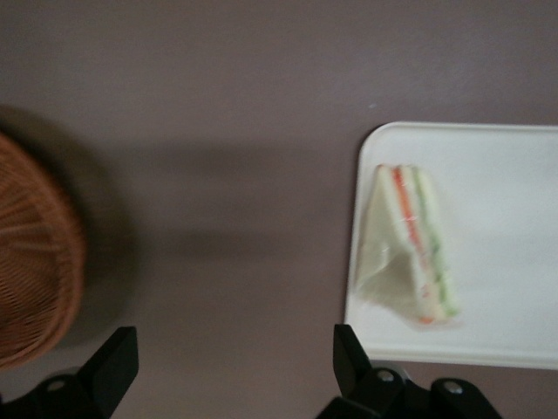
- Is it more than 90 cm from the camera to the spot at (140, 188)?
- no
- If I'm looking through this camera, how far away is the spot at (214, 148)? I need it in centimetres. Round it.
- about 35 cm
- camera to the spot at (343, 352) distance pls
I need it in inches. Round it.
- about 5 in
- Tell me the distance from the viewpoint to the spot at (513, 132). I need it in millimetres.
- about 323 mm
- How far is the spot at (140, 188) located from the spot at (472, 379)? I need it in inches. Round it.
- about 18 in
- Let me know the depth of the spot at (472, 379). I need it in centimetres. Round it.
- about 40 cm
